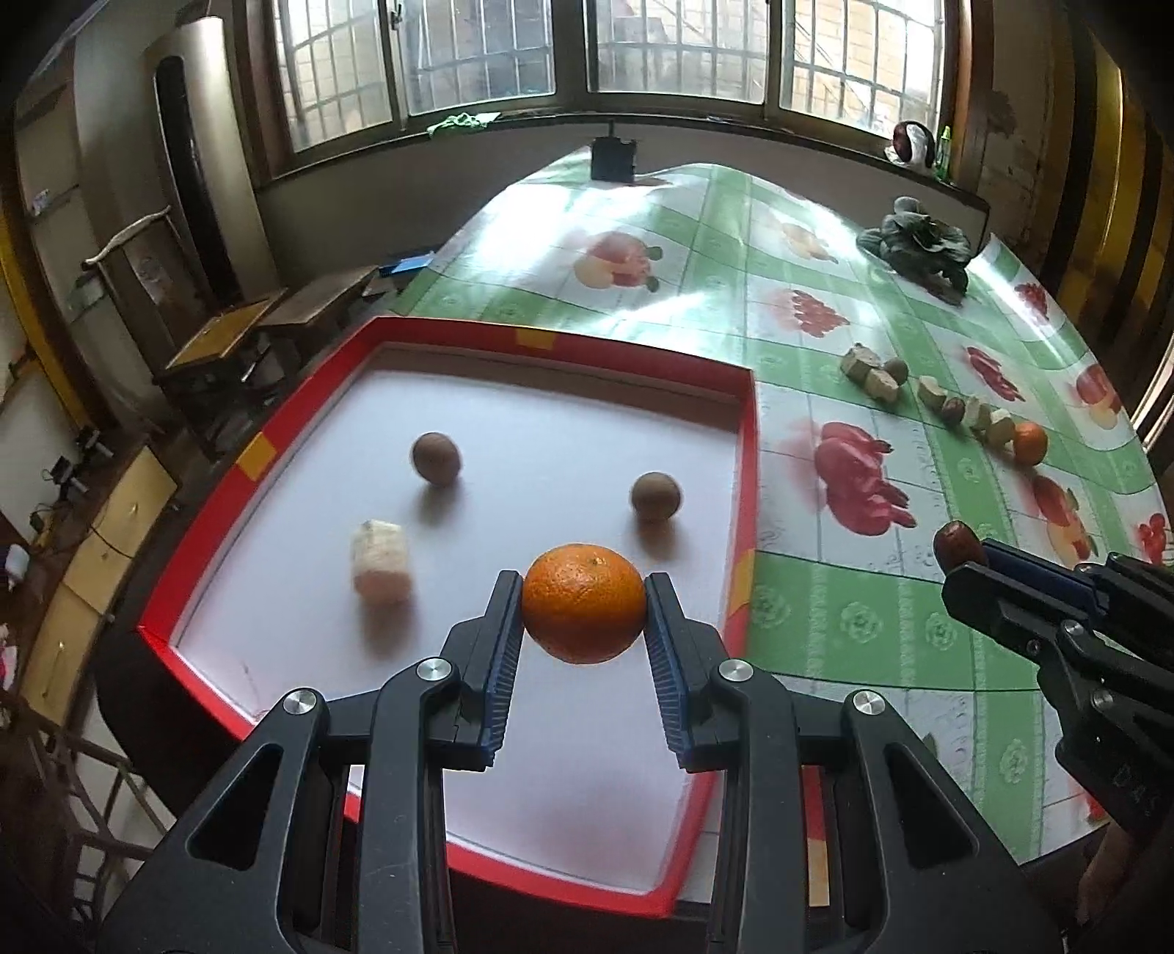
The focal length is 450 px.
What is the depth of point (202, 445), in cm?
123.0
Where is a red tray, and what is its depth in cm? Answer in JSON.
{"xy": [748, 470], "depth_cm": 20.7}
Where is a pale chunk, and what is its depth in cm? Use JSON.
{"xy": [382, 560], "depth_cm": 16.5}
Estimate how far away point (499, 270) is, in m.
0.359
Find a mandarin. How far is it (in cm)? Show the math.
Position in the image: (584, 604)
Edge pixels: (522, 604), (646, 604)
Apparent size = 646 - 522 = 124 px
Physical size ~ 3.1 cm
Distance from the camera = focal length * physical size / apparent size = 450 * 3.1 / 124 = 11.2 cm
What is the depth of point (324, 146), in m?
1.238
